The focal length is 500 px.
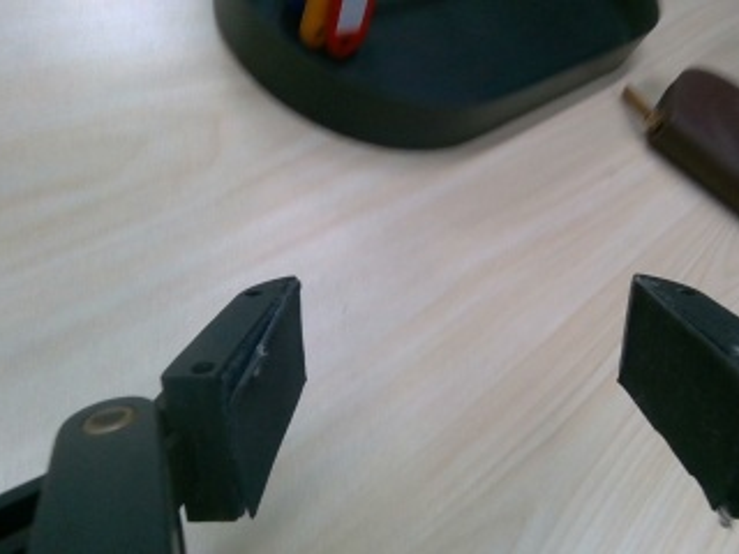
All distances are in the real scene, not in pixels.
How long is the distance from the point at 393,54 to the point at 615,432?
0.202 meters

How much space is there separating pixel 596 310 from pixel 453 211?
7.7cm

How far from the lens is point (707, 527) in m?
0.180

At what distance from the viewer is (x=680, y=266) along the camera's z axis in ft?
0.798

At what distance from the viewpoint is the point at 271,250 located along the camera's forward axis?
181mm

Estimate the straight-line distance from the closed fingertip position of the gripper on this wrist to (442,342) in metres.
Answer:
0.074

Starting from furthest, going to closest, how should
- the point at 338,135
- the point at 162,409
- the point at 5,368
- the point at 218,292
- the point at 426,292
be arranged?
the point at 338,135 → the point at 426,292 → the point at 218,292 → the point at 5,368 → the point at 162,409

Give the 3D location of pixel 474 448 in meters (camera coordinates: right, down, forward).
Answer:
(0.036, 0.059, 0.169)

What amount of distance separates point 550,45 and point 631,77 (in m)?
0.064

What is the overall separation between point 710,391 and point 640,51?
34.8 cm

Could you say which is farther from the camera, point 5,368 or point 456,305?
point 456,305

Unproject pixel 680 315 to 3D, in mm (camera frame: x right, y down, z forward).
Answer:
(51, 6, 78)

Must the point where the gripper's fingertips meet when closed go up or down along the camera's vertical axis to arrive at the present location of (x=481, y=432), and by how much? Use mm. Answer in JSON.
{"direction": "down", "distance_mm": 47}

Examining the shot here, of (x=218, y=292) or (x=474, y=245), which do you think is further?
(x=474, y=245)

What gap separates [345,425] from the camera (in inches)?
6.32

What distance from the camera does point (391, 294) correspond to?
0.613ft

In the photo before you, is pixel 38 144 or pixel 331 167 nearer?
pixel 38 144

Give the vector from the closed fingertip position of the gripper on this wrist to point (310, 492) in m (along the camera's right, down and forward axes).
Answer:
(-0.037, 0.056, 0.037)

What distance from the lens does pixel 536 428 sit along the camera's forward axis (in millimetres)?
179

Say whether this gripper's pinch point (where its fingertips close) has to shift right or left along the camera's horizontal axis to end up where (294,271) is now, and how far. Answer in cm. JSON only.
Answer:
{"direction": "left", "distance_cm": 4.6}

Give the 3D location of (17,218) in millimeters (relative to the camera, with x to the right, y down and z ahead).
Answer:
(-106, -18, 162)

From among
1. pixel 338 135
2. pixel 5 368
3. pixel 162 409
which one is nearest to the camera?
pixel 162 409

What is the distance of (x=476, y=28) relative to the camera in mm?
282

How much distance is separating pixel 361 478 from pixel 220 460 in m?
0.093

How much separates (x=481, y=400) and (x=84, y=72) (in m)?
0.188

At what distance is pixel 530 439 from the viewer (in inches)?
6.93

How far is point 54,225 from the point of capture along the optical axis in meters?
0.164
